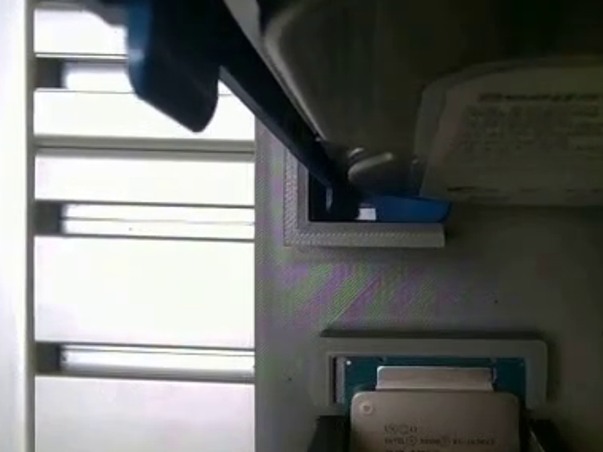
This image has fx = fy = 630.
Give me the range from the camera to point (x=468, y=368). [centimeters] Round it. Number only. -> 15
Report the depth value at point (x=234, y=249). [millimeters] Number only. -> 176
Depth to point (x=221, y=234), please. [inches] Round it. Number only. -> 7
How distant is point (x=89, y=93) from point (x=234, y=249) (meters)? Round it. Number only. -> 0.06
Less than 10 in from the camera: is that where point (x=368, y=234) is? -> Yep.
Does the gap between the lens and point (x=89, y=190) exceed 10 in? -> Nope.
